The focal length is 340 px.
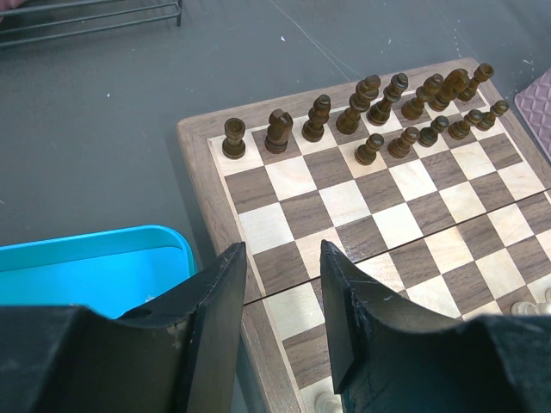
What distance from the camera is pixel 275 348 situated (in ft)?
0.668

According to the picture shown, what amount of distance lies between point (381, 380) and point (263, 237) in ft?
0.556

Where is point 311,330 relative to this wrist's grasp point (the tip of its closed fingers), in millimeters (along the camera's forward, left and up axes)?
(61, -19, -58)

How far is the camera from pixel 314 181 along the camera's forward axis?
0.248 m

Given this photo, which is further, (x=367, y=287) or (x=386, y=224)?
(x=386, y=224)

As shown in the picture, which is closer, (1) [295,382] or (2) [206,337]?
(2) [206,337]

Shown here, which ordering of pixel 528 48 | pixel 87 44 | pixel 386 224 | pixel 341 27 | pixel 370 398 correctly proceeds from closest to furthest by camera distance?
pixel 370 398, pixel 386 224, pixel 87 44, pixel 341 27, pixel 528 48

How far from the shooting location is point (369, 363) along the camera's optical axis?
0.063m

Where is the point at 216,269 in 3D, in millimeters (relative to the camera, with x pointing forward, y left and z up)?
(108, 20, -20)

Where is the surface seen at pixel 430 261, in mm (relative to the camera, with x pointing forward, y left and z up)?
(239, -107, -39)

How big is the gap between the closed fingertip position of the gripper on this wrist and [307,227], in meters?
0.087

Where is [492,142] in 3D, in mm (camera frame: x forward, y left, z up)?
(287, -183, 56)

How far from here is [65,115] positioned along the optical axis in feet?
0.868

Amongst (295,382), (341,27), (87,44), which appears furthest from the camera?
(341,27)

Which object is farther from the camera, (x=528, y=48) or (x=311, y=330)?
(x=528, y=48)

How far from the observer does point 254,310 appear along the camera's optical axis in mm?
209

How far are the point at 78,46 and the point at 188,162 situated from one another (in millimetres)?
161

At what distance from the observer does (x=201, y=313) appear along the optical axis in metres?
0.073

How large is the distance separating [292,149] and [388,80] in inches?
4.57

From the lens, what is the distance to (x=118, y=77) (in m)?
0.284

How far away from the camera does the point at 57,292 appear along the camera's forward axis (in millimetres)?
219

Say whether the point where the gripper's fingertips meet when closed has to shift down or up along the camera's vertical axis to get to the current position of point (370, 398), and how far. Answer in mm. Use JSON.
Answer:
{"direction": "down", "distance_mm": 21}

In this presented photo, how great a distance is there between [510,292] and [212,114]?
256 millimetres

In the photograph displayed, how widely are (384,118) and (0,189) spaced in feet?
0.955

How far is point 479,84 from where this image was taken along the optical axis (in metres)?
0.309

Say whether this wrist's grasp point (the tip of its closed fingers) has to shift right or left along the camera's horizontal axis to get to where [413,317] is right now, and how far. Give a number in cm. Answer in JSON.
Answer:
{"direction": "right", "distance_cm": 2.7}

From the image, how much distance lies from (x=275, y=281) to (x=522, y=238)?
0.196 metres
